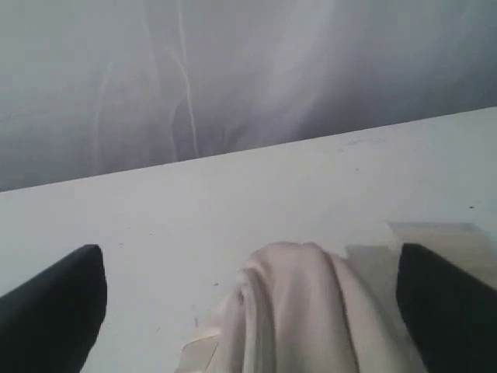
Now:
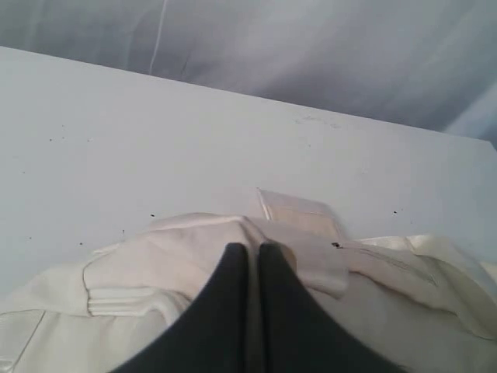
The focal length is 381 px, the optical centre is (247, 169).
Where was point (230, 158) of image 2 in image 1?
[280, 206]
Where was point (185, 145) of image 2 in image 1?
[236, 206]
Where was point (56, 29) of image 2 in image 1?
[113, 146]
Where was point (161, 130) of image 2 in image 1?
[212, 199]
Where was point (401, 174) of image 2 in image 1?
[471, 166]
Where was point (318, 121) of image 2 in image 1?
[362, 143]
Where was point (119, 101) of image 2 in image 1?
[172, 186]
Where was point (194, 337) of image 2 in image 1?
on the gripper
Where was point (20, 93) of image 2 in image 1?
[94, 206]
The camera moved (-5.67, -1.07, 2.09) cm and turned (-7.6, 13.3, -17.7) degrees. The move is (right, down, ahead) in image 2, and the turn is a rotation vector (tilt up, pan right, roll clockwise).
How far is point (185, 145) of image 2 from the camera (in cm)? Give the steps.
In image 1: (236, 206)
Lens distortion: small
With the camera's turn undone = (236, 206) rotated by (7.6, -13.3, 17.7) degrees = (143, 137)
Disparity in x = 143 - 185 = -42 px
Pixels from centre = 143 - 247 = -104 px
Depth = (focal length * move right - pixels from centre * move ahead) / disparity = (381 * (-5.67) - (-104) * 2.09) / (-42) = (-2160.27 - (-217.36)) / (-42) = -1942.91 / (-42) = 46.3 cm
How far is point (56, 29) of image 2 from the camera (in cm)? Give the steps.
In image 1: (113, 146)
Lens distortion: small
With the camera's turn undone = (113, 146) rotated by (7.6, -13.3, 17.7) degrees = (23, 29)
Disparity in x = 23 - 56 = -33 px
Pixels from centre = 23 - 247 = -224 px
Depth = (focal length * move right - pixels from centre * move ahead) / disparity = (381 * (-5.67) - (-224) * 2.09) / (-33) = (-2160.27 - (-468.16)) / (-33) = -1692.11 / (-33) = 51.3 cm
